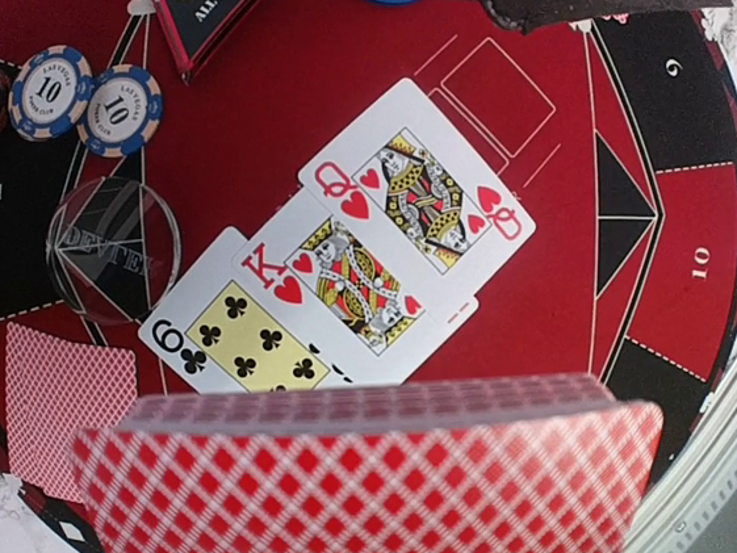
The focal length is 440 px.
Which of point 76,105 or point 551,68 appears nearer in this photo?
point 76,105

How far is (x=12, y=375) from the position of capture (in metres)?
0.162

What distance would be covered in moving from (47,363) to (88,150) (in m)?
0.097

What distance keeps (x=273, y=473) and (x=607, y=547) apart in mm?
40

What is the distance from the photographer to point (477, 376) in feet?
0.639

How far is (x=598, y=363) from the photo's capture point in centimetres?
20.4

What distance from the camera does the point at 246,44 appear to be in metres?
0.162

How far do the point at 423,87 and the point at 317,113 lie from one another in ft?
0.151

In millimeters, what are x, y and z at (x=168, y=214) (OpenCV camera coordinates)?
(-79, -25, 163)

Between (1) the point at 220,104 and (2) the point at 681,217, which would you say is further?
(2) the point at 681,217

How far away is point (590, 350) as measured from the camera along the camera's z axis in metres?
0.202

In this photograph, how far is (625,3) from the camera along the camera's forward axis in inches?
2.90

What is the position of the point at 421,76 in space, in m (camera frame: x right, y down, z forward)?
(0.022, -0.084, 0.174)

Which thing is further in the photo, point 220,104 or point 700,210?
point 700,210

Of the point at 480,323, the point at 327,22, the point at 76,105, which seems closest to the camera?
the point at 76,105

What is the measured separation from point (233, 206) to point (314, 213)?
3.3 centimetres

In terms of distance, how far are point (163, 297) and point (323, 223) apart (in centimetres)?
7.2

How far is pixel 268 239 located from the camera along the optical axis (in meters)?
0.174

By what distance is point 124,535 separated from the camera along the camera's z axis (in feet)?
0.123

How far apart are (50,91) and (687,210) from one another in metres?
0.317

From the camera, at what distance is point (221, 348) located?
0.177m

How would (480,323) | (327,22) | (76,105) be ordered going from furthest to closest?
1. (480,323)
2. (327,22)
3. (76,105)

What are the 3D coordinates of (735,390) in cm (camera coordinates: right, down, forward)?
(26.2, 7.9, 23.4)
